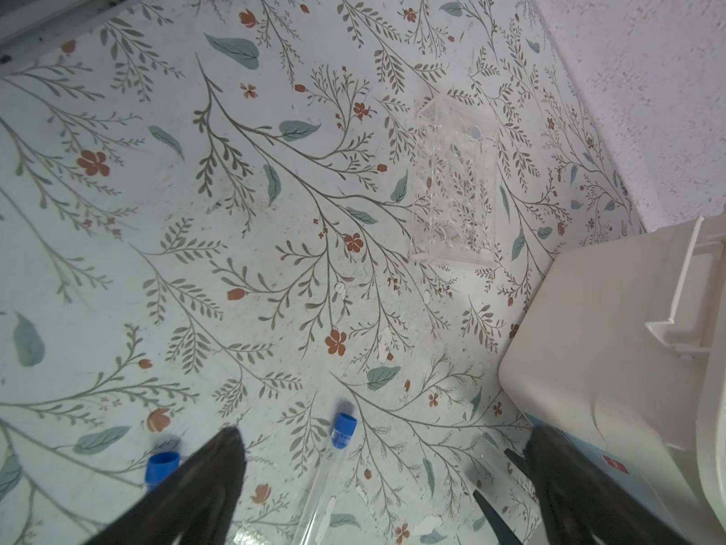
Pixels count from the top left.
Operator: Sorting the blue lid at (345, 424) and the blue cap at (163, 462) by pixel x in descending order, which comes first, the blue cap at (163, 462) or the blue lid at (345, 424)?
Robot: the blue lid
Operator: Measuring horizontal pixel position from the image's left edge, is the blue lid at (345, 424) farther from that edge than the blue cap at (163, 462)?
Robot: yes
